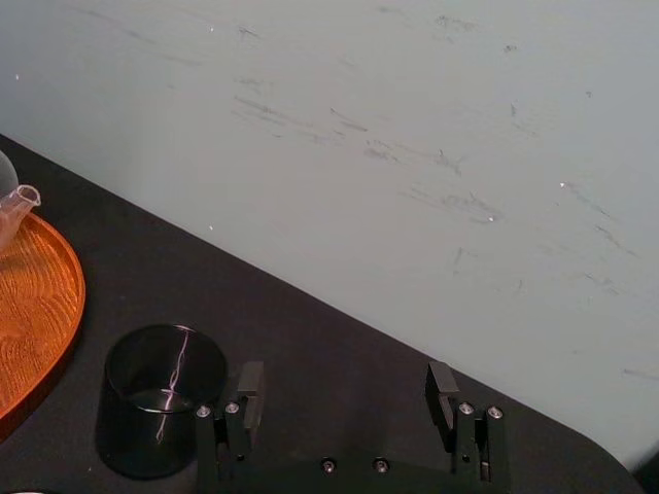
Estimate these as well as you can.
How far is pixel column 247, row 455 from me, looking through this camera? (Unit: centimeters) 14.2
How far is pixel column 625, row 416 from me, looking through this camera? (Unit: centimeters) 39.6
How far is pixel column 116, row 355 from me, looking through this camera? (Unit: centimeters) 23.0
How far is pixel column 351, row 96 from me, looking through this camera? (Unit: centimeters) 37.0
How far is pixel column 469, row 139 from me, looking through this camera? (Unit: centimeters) 35.3
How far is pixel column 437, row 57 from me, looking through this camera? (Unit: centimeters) 33.8
